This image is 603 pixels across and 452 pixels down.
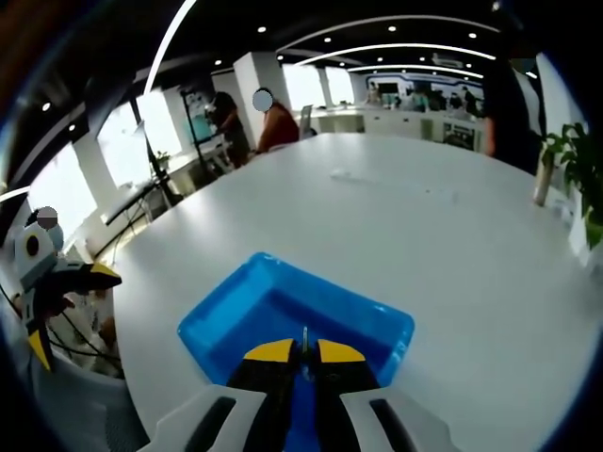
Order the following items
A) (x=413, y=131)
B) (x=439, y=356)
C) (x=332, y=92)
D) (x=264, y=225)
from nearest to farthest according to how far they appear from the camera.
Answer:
(x=439, y=356)
(x=264, y=225)
(x=413, y=131)
(x=332, y=92)

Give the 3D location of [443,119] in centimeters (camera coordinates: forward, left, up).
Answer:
(186.6, -194.8, 172.4)

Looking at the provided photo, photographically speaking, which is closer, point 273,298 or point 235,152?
point 273,298

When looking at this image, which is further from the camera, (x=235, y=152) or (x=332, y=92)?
(x=332, y=92)

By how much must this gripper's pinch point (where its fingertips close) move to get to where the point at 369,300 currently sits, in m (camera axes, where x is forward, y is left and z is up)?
(0.014, -0.046, 0.018)

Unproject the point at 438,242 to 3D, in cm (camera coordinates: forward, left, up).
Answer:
(23.8, -19.3, 0.0)

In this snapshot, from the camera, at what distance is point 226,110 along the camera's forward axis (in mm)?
1883

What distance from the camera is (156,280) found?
294 millimetres

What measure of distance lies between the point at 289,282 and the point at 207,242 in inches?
9.33

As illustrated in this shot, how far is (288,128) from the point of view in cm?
154.2

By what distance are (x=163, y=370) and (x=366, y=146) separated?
850 mm

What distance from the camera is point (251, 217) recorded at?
0.390 m

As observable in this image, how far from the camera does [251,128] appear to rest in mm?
3662

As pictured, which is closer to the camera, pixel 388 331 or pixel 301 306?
pixel 388 331

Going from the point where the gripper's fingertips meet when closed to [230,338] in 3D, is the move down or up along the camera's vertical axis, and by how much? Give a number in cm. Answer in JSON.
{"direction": "down", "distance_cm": 4.2}

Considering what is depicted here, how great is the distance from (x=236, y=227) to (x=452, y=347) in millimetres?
387

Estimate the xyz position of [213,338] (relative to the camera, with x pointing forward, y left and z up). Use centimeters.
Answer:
(17.8, 9.5, -10.2)

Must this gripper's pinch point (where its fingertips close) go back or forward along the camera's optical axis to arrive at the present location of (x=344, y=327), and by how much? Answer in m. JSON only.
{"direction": "forward", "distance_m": 0.049}

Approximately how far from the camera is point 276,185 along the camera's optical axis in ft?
1.665

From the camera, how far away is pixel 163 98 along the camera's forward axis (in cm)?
246.1

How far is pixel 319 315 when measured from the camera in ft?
0.624

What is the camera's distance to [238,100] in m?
3.474

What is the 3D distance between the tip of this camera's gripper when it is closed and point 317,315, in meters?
0.068

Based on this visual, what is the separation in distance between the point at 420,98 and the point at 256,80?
151.70 inches

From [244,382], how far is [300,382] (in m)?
0.110

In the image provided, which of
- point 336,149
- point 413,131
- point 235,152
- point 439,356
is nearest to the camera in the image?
point 439,356

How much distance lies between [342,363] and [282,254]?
0.218m
